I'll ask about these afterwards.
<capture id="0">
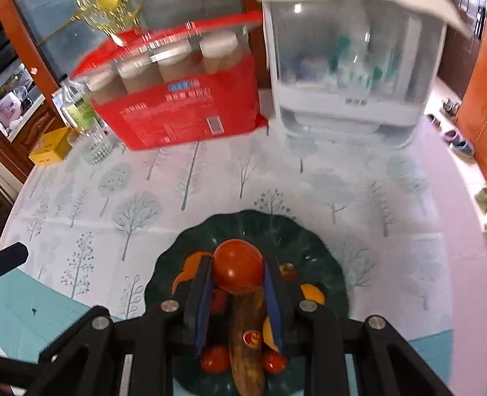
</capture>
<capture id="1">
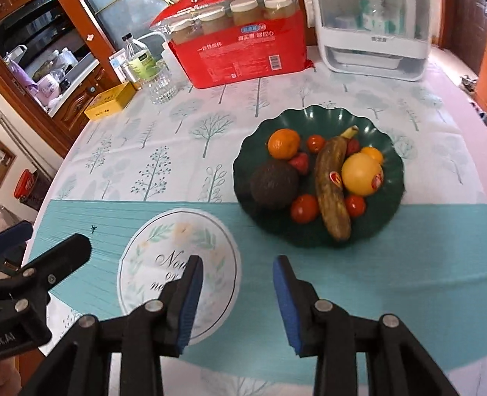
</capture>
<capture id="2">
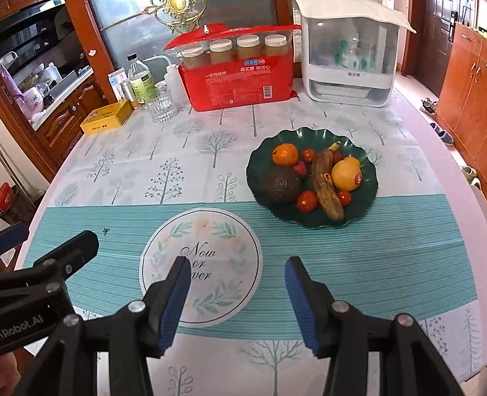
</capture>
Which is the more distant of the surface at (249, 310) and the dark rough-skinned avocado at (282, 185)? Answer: dark rough-skinned avocado at (282, 185)
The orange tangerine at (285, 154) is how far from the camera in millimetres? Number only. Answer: 380
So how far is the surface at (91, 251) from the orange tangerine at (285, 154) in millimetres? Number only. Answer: 325
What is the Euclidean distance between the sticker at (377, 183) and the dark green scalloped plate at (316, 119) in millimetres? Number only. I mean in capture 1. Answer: 159
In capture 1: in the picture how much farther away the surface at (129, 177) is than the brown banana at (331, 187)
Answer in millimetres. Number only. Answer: 169
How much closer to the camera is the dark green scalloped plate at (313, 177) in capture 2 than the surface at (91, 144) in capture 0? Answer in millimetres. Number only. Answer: 67
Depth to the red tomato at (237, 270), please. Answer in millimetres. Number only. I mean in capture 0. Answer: 108
